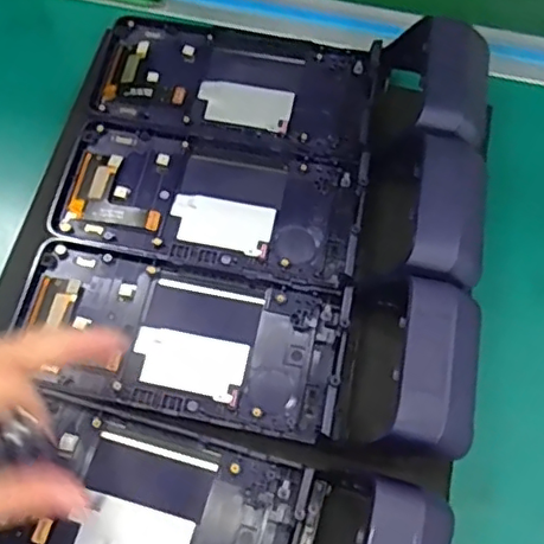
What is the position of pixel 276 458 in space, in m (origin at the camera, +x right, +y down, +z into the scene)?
(0.002, 0.087, 0.313)

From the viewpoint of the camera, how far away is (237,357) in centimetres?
33.7

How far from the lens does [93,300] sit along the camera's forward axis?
1.143 feet

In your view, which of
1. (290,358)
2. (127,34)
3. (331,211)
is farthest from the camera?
(127,34)

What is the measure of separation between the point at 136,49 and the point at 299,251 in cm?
16.8

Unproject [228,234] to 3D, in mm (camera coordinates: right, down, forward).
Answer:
(-24, -21, 369)

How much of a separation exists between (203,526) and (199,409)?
54 mm

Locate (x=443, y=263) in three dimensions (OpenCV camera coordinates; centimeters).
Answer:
(8.0, -0.4, 31.9)

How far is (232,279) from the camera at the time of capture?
35.8cm

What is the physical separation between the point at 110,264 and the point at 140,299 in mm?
26

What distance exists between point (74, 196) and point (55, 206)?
0.039ft

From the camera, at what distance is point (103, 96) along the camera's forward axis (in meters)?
0.408

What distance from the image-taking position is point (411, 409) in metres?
0.282

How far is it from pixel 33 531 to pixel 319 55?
1.031 ft

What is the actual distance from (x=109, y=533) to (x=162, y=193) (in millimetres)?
181

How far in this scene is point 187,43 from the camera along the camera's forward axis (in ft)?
1.404

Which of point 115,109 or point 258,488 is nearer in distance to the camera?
point 258,488

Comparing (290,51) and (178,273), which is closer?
(178,273)

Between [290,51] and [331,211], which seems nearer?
[331,211]

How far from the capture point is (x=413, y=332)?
0.299 meters

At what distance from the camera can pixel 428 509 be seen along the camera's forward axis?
0.270 m

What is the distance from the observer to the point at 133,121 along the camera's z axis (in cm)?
40.0

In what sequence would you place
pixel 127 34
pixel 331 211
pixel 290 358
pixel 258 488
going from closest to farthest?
pixel 258 488 → pixel 290 358 → pixel 331 211 → pixel 127 34
